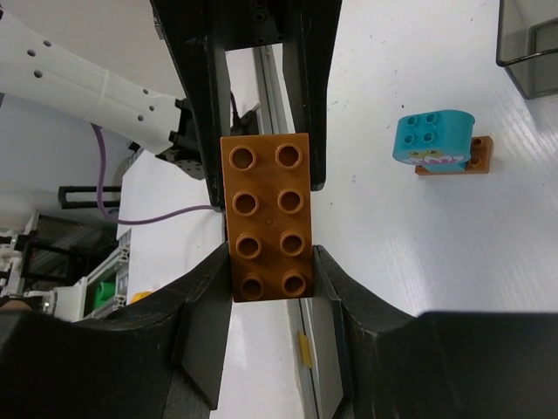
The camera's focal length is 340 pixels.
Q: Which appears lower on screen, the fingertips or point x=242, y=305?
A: In the photo, point x=242, y=305 appears lower than the fingertips.
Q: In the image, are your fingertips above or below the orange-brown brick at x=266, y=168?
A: In the image, the fingertips are below the orange-brown brick at x=266, y=168.
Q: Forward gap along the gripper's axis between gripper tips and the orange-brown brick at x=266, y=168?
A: Around 7 millimeters forward.
